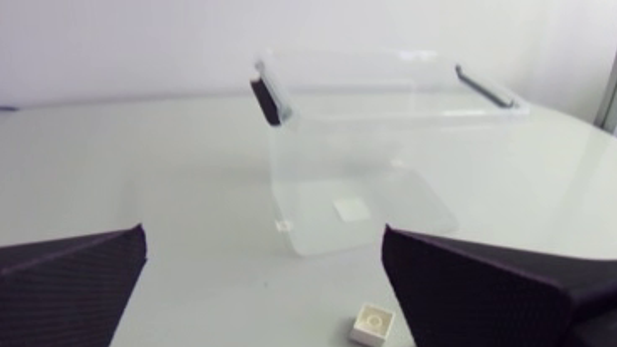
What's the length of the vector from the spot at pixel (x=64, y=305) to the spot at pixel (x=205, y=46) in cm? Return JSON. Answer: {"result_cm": 68.2}
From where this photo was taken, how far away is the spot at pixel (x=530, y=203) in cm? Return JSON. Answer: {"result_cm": 53.0}
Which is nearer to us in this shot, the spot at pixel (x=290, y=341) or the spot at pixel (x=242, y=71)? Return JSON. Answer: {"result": "spot at pixel (x=290, y=341)"}
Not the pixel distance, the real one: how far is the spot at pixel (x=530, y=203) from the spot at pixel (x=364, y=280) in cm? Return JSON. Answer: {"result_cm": 33.0}
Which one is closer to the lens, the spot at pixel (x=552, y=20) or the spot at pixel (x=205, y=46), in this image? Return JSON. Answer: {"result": "spot at pixel (x=205, y=46)"}
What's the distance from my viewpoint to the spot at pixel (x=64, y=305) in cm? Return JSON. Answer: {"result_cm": 5.9}
